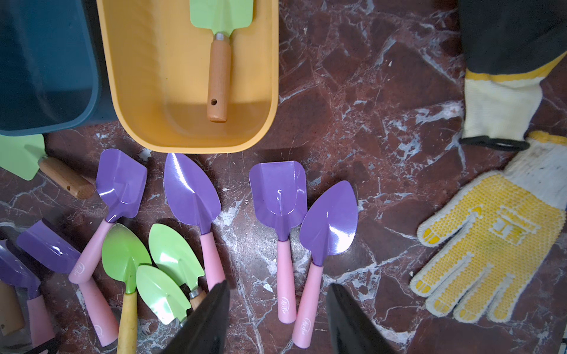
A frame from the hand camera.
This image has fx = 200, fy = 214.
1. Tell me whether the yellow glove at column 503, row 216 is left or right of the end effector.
right
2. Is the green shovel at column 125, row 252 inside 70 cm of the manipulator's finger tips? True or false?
true
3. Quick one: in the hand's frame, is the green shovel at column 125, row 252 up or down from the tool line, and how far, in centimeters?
down: 13.8
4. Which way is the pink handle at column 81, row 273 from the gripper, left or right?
left
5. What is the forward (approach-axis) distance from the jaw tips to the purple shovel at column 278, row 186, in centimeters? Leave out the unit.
15.7
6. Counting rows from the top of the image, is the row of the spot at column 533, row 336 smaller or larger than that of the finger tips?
larger
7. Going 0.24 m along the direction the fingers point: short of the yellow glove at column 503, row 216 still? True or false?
false
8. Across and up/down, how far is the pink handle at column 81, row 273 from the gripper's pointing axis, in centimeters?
left: 28.5 / down: 15.6
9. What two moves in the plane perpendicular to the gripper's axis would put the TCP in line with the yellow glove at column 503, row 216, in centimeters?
right: 26.7 / down: 5.6
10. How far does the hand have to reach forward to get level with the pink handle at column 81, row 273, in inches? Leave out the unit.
5.3
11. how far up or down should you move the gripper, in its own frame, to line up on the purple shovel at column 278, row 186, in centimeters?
down: 3.2
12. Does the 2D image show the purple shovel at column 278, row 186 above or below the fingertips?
above
